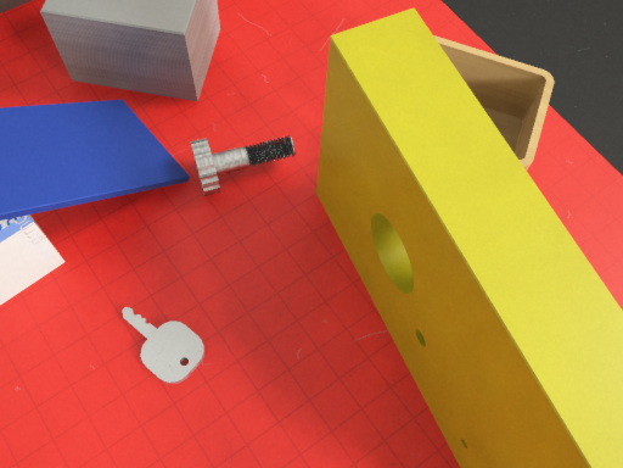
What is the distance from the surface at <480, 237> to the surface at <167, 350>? about 16.3 cm
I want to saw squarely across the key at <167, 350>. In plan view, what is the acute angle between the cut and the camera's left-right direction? about 55°
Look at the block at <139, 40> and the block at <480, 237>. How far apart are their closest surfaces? about 8.8 cm
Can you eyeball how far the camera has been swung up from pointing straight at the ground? about 25°
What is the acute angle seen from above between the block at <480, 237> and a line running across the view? about 65°
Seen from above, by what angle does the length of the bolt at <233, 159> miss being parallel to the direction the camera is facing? about 68°
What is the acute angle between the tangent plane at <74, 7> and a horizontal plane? about 1°
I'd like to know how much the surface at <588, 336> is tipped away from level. about 0°
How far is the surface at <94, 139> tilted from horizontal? about 36°
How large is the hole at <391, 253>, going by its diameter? about 3.6 cm
